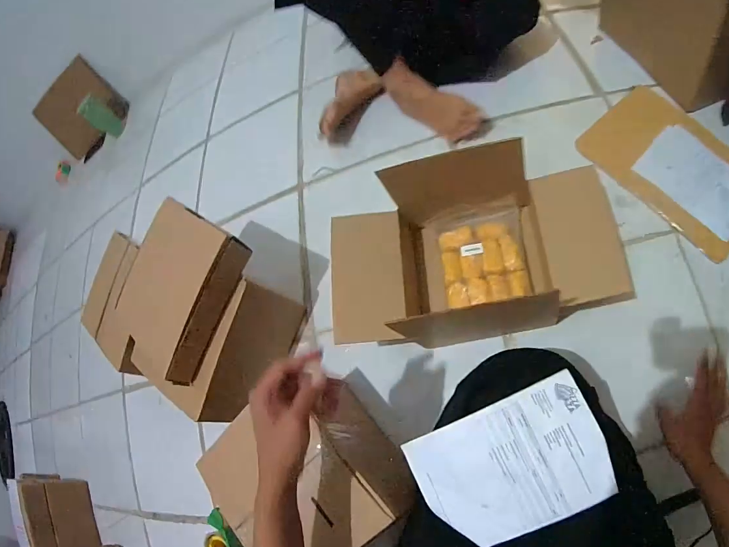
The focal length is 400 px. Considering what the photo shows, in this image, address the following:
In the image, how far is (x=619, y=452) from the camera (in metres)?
0.386

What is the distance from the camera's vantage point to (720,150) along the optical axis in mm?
475

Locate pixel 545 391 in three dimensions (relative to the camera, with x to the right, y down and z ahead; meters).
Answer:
(0.181, 0.122, 0.368)

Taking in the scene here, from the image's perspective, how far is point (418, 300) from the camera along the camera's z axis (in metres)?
0.600

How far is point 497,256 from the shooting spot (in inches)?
22.05

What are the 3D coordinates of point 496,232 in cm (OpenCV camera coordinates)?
(19.3, -6.1, 56.9)

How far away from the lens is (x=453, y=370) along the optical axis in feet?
1.863

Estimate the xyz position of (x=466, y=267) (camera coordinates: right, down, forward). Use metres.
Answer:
(0.147, -0.010, 0.572)

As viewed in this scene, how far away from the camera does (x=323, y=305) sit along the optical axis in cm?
68.8

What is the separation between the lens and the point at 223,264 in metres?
0.519

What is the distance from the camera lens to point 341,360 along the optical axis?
63.2 cm

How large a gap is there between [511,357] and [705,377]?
261 mm

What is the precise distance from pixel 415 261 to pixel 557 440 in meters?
0.364

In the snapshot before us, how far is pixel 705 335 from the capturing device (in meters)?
0.428
